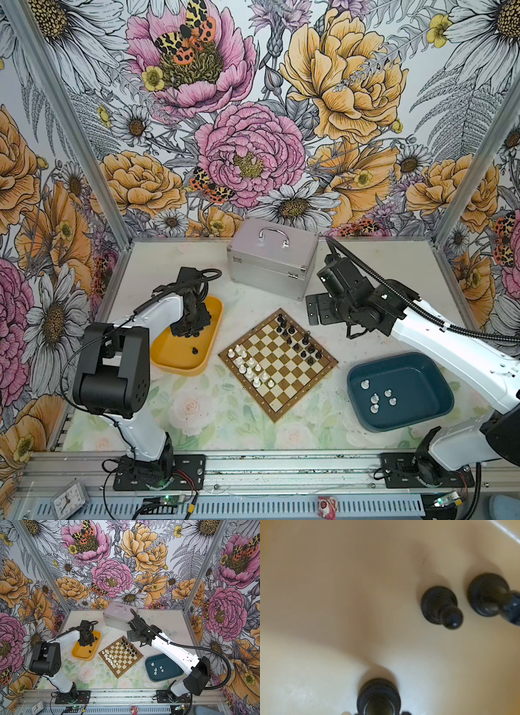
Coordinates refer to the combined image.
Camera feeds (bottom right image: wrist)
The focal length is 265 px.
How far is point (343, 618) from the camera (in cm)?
11.7
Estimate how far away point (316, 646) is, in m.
0.118
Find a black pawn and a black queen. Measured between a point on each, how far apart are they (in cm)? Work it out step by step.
Black pawn: pixel (441, 609), depth: about 10.1 cm
Black queen: pixel (380, 710), depth: about 11.0 cm
Difference in the image plane: about 4.6 cm
Depth difference = 11.0 - 10.1 = 0.9 cm
Distance = sqrt(difference in the image plane^2 + depth difference^2) = sqrt(4.6^2 + 0.9^2) = 4.7 cm
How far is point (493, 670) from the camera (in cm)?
12.2
